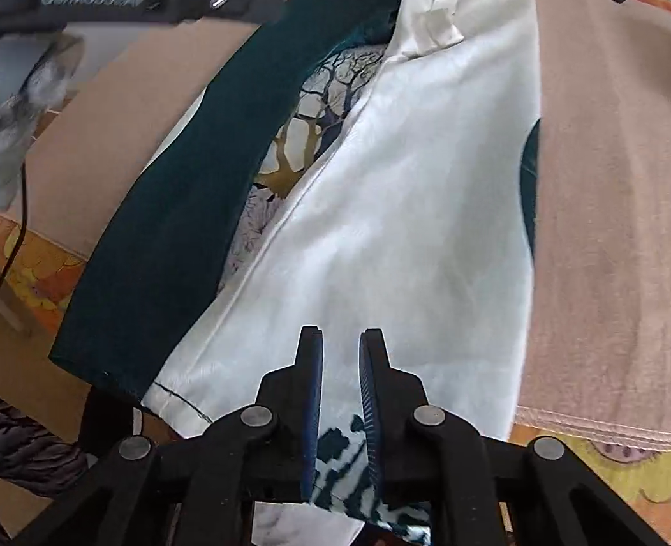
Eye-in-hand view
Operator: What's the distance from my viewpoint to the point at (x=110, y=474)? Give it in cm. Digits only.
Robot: 5.9
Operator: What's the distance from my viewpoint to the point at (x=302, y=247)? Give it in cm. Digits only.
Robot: 18.1
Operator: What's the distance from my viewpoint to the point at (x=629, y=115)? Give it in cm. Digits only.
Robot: 20.1
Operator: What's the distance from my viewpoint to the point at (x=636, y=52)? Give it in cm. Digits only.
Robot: 24.0
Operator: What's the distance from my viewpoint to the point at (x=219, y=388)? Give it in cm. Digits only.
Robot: 15.5
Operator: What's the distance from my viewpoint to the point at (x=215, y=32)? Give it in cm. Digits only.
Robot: 38.6
